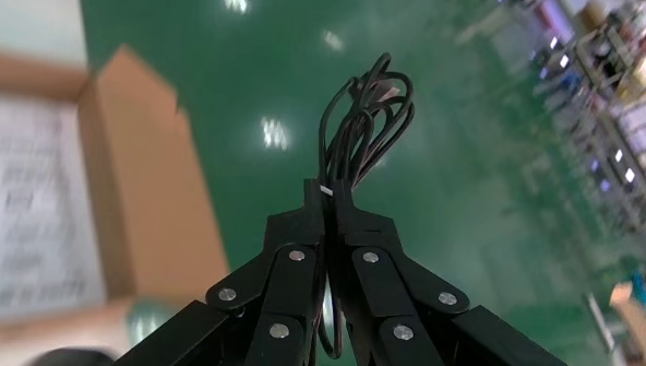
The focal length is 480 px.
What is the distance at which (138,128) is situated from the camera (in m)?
0.50

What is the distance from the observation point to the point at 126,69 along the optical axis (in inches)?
20.38

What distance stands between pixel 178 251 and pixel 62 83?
0.20 metres

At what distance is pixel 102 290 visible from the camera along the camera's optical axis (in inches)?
16.51

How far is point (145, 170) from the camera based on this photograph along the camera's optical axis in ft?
1.58

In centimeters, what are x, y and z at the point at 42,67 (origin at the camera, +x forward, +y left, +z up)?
(42.1, 25.7, 10.6)

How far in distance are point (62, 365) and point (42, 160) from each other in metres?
0.19

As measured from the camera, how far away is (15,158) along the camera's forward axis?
1.369ft

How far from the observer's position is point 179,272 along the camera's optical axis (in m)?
0.47

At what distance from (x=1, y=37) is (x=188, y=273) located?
0.990ft

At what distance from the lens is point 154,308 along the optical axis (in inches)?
17.71

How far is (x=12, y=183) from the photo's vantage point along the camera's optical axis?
407 millimetres

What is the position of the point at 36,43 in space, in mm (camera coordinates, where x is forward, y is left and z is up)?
(480, 299, 146)

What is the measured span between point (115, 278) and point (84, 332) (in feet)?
0.17

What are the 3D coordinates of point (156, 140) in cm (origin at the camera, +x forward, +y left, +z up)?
(52.2, 18.6, 4.7)

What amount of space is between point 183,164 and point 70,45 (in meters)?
0.18

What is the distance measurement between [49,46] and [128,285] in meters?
0.27

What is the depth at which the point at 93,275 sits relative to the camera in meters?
0.42
